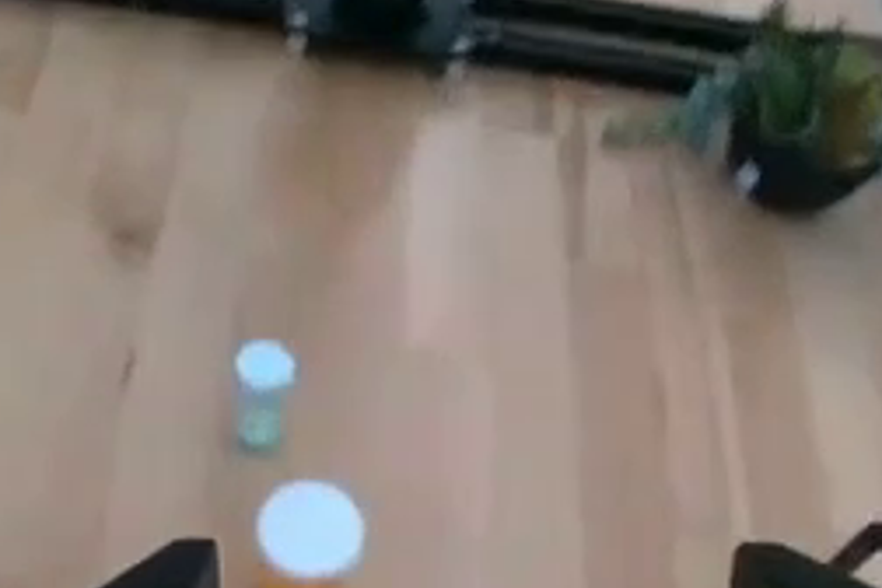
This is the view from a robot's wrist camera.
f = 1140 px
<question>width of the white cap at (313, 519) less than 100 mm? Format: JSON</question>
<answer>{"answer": true}</answer>
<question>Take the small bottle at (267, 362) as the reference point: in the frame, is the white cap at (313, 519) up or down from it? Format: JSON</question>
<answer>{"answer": "down"}</answer>
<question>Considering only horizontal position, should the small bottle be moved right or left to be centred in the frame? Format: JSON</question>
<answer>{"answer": "right"}</answer>
